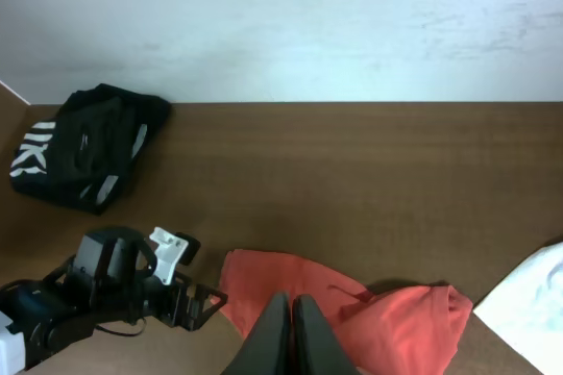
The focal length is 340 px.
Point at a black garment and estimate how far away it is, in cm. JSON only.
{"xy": [78, 150], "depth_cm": 71.6}
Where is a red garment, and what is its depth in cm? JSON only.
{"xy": [398, 328], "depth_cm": 51.0}
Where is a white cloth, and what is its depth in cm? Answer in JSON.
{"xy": [554, 308], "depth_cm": 49.4}
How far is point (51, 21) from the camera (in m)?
0.685
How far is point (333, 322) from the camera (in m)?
0.541
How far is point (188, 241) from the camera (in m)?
0.516
